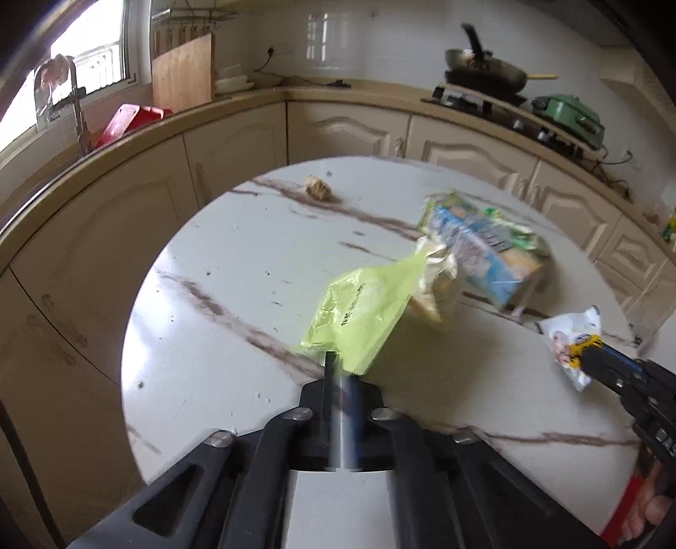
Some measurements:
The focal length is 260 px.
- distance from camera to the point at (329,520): 10 centimetres.
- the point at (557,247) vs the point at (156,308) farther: The point at (557,247).
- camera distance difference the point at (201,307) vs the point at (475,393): 4 centimetres.
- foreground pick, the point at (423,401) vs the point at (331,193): The point at (423,401).
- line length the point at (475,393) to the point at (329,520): 12 centimetres.
